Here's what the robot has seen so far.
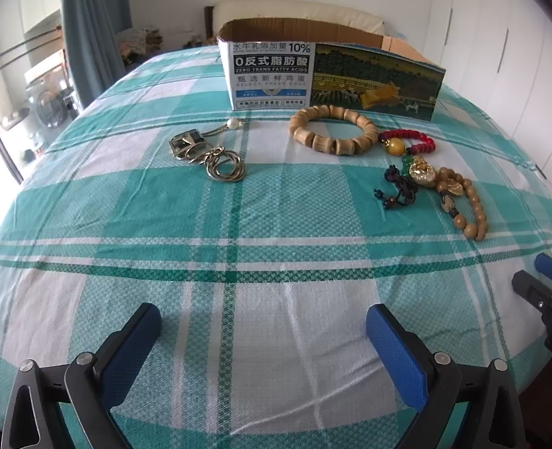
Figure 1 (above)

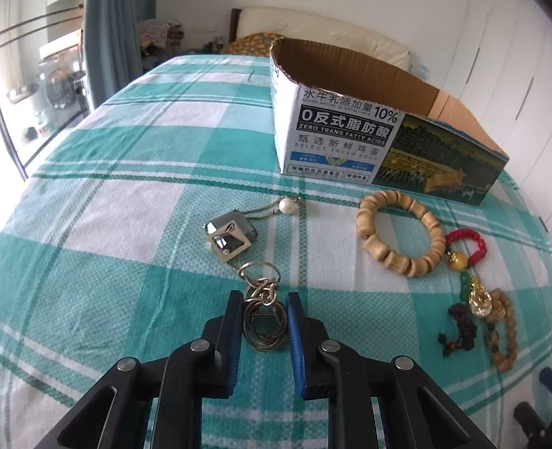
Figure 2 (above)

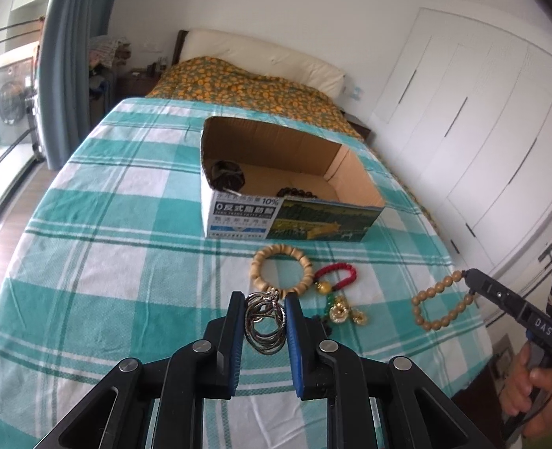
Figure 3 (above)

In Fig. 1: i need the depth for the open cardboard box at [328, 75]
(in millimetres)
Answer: Approximately 223 mm.
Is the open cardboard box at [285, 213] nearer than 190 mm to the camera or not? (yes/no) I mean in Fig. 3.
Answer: No.
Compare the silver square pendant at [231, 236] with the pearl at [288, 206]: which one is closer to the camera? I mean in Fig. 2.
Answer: The silver square pendant is nearer.
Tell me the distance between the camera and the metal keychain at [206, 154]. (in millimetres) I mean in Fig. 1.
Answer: About 179 mm.
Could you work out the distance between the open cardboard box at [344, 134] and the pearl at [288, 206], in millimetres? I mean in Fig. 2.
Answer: Roughly 73 mm.
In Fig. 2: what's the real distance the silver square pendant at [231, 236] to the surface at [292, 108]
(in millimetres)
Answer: They're about 101 mm apart.
